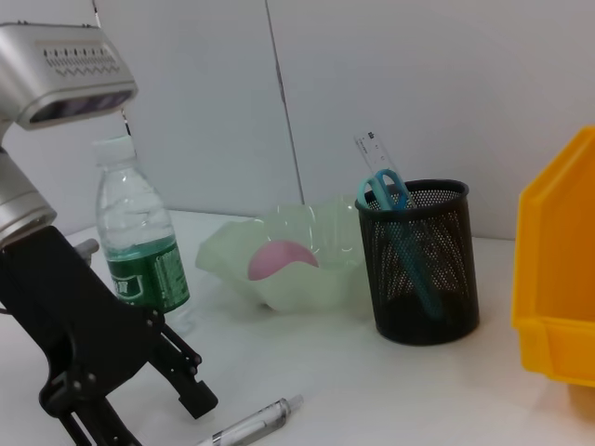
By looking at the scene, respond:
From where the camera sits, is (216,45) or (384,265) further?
(216,45)

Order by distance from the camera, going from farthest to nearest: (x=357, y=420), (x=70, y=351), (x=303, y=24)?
1. (x=303, y=24)
2. (x=357, y=420)
3. (x=70, y=351)

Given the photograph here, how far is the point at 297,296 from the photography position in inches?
18.95

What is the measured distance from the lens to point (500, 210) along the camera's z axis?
23.08 inches

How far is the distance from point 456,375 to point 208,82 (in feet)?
1.921

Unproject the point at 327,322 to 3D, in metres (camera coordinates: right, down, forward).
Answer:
(0.021, 0.084, 0.481)

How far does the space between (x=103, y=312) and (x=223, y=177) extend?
0.579 meters

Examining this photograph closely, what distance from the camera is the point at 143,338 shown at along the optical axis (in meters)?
0.314

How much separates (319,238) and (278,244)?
0.115 meters

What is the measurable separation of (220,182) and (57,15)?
374mm

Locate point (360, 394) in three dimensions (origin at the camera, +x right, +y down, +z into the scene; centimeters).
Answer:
(3.7, 11.3, 37.4)

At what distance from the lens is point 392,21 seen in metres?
0.589

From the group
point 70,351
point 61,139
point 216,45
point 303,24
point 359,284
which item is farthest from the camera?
point 61,139

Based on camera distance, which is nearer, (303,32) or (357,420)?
(357,420)

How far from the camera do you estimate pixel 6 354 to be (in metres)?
0.531

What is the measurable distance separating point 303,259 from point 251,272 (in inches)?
2.01

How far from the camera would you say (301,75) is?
0.696m

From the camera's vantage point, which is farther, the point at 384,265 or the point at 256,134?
the point at 256,134

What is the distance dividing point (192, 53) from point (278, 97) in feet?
0.557

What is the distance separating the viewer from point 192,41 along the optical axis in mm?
806

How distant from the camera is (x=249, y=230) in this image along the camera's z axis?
61.1 cm

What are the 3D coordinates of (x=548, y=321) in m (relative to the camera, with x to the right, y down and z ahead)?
(0.128, 0.051, 0.299)

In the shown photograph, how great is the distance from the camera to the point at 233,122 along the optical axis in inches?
31.89
